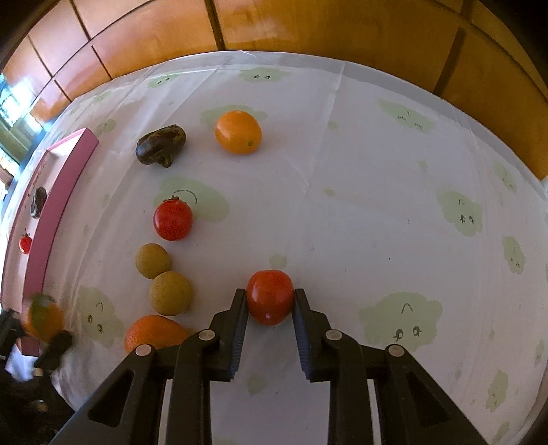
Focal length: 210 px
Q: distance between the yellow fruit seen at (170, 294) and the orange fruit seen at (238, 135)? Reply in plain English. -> A string stretched from the yellow fruit seen at (170, 294) to the orange fruit seen at (238, 135) would measure 12 cm.
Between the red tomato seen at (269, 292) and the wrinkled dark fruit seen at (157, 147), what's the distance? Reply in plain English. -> The vector from the red tomato seen at (269, 292) to the wrinkled dark fruit seen at (157, 147) has a length of 14 cm.
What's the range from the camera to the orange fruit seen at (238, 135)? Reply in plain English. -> The orange fruit seen at (238, 135) is at a depth of 14 cm.
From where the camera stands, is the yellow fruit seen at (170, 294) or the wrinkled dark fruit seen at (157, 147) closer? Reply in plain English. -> The nearer to the camera, of the yellow fruit seen at (170, 294) and the wrinkled dark fruit seen at (157, 147), is the yellow fruit.
